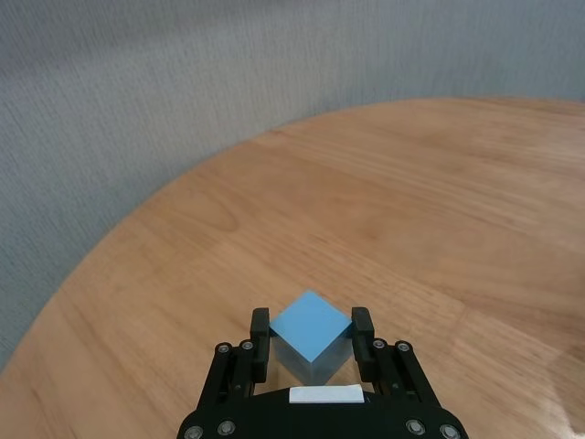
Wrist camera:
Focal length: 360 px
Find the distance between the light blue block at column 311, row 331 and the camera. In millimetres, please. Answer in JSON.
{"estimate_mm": 165}

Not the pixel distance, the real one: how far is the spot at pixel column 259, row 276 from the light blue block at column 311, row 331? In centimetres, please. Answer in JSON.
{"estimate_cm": 8.5}

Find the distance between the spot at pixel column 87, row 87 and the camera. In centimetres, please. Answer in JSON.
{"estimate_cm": 29.2}

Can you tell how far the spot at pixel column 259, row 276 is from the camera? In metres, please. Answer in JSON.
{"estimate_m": 0.244}

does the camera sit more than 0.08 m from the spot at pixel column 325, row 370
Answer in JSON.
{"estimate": true}

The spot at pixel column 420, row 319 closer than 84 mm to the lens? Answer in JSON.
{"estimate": false}

